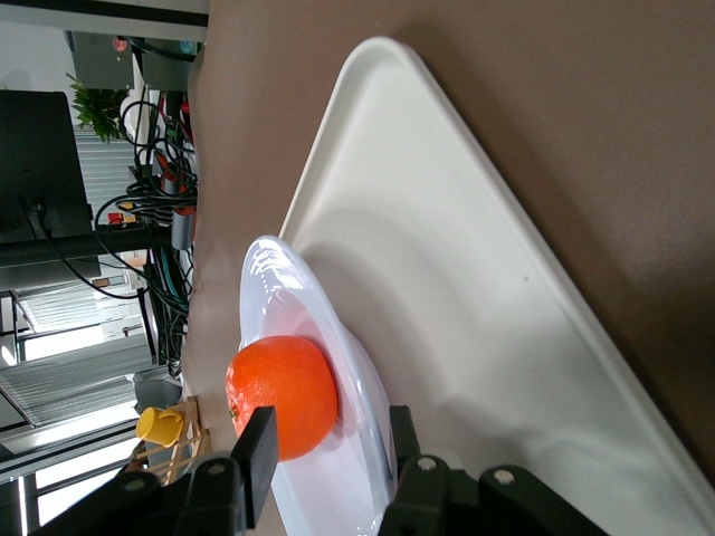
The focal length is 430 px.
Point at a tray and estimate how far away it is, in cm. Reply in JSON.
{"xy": [480, 335], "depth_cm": 15.7}
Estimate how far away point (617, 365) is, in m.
0.111
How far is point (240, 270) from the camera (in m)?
0.445
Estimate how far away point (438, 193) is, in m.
0.161
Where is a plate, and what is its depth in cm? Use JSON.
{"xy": [333, 490], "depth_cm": 26.4}
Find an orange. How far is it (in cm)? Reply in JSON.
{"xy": [282, 371], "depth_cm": 21.7}
